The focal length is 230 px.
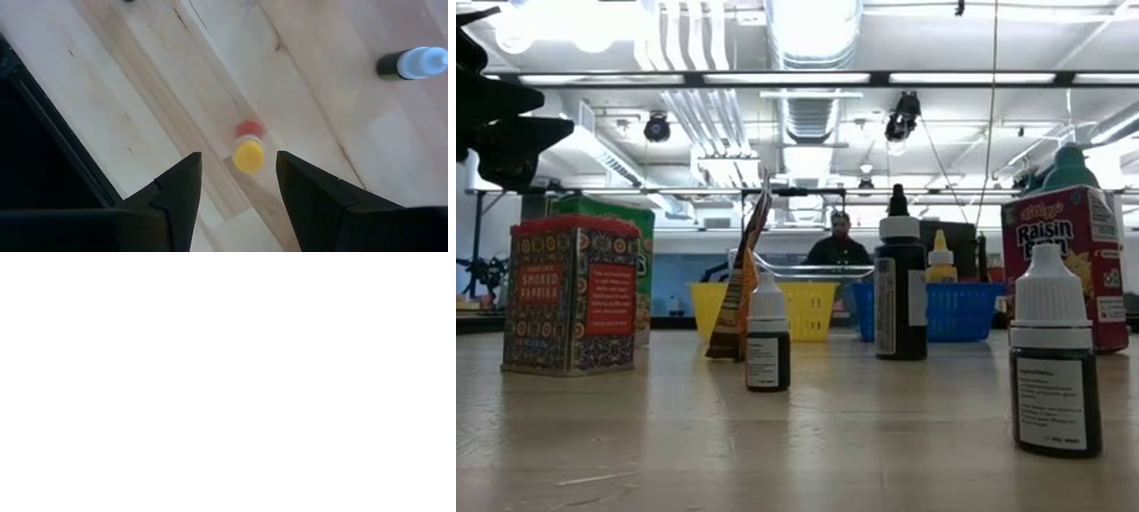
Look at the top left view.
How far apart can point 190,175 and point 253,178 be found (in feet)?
0.370

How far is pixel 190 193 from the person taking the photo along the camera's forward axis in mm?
81

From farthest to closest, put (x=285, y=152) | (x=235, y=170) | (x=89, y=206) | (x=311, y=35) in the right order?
(x=89, y=206) > (x=235, y=170) > (x=311, y=35) > (x=285, y=152)

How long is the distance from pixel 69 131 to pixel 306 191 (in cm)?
20.1

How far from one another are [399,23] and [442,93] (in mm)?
57

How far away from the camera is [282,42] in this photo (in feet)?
0.537

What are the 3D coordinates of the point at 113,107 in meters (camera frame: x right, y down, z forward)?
(-0.090, -0.014, 0.189)

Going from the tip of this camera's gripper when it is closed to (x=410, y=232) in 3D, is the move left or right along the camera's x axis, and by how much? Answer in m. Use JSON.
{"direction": "right", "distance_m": 0.023}

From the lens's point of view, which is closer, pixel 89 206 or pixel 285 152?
pixel 285 152

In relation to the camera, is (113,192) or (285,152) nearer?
(285,152)

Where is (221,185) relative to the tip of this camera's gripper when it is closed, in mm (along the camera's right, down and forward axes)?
(-11, 31, 80)

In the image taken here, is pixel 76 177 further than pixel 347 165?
Yes

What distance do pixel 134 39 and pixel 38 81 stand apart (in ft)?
0.310

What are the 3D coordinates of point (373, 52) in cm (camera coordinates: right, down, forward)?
(10.5, -5.1, 15.8)

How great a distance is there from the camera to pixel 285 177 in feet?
0.313

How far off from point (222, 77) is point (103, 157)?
0.124 metres

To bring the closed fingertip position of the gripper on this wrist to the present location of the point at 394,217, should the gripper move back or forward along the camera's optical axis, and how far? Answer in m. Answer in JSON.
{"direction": "back", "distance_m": 0.065}

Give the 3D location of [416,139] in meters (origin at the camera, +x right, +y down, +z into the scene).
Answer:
(0.141, 0.011, 0.164)

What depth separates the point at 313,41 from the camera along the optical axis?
16.1 cm

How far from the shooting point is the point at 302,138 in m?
0.174

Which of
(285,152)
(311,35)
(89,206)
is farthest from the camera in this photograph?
(89,206)

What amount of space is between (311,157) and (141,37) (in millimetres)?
160

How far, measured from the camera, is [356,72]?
6.35 inches

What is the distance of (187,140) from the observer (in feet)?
0.609

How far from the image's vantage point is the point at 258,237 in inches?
7.60

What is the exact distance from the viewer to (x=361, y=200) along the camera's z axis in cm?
6.3

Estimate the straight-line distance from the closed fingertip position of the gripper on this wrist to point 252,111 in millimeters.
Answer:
73
